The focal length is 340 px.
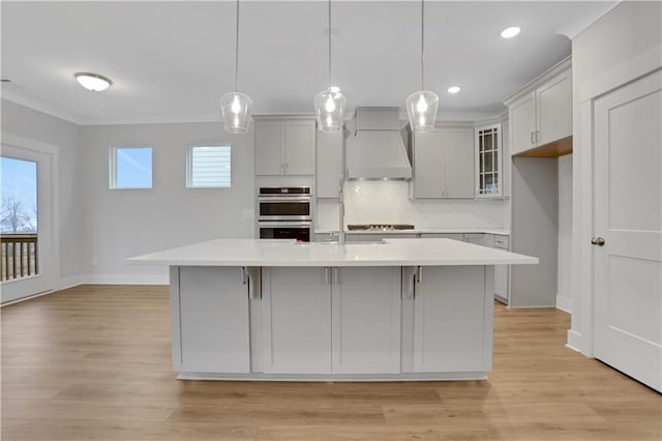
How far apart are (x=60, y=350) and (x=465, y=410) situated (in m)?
3.16

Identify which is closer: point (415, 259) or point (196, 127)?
point (415, 259)

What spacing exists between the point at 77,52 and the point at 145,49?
0.68 metres

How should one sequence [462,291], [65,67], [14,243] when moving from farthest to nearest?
1. [14,243]
2. [65,67]
3. [462,291]

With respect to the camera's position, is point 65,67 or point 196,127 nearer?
point 65,67

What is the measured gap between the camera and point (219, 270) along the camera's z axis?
87.6 inches

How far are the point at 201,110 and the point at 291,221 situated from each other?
7.18 ft

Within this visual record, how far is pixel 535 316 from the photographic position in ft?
12.3

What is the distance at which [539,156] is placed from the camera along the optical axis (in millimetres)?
4004

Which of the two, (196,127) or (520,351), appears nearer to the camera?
(520,351)

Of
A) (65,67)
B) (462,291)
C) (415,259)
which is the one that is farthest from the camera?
(65,67)

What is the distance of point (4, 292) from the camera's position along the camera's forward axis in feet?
14.0

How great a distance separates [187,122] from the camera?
5309mm

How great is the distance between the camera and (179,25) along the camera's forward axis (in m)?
2.79

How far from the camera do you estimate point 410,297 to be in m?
2.22

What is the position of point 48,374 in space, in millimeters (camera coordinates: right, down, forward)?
(-2005, 1089, 2391)

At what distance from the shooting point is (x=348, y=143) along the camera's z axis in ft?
16.4

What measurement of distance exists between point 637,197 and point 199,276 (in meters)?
2.98

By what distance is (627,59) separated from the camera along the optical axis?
2316 millimetres

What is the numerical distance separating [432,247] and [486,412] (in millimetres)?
1020

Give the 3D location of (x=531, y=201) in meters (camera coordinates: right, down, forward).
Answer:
(2.39, -0.23, 4.03)

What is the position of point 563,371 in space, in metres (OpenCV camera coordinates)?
(1.67, 1.08, 2.43)

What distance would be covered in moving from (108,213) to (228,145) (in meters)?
2.24
